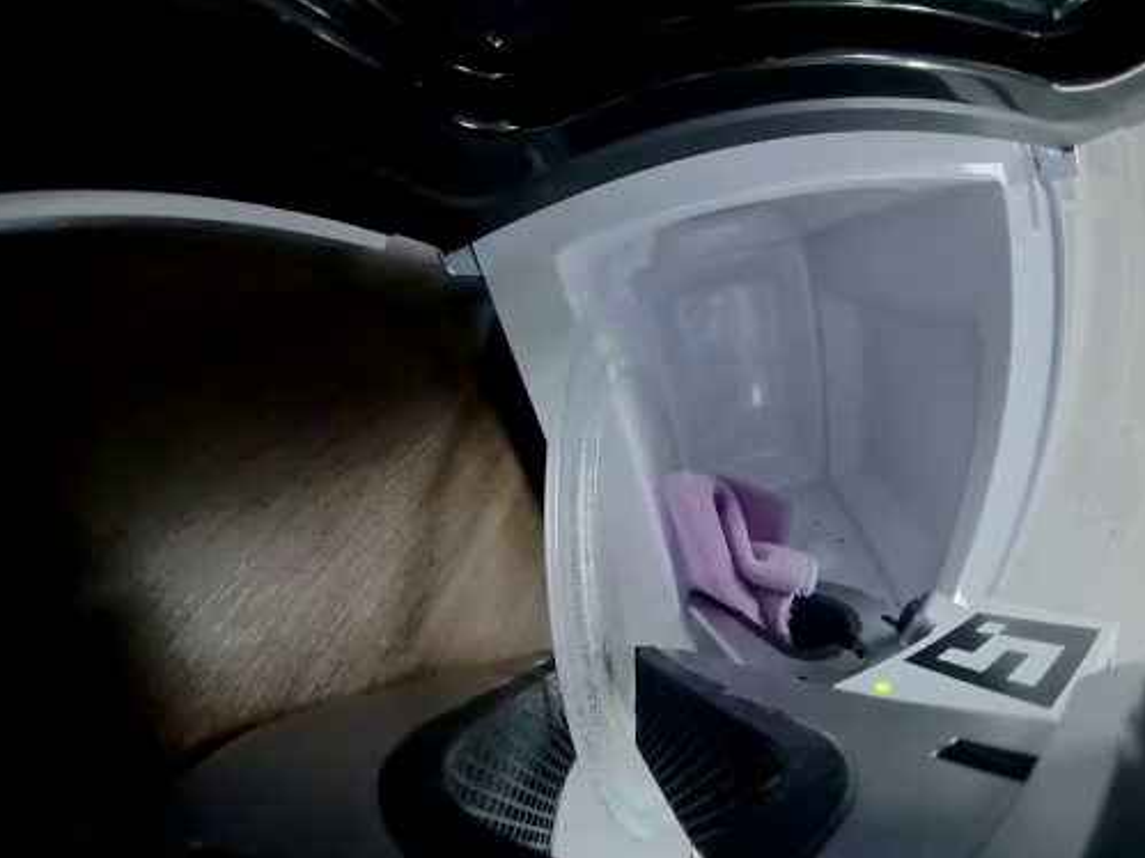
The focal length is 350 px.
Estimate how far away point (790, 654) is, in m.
0.142
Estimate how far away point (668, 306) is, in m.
0.345
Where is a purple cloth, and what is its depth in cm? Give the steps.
Location: (730, 531)
Endpoints: (668, 512), (814, 585)
Apparent size = sqrt((814 - 668)^2 + (585 - 512)^2) = 163 px
Real size: about 8.6 cm
Distance from the camera = focal length * real size / apparent size = 350 * 8.6 / 163 = 18.5 cm
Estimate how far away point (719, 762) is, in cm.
6.5
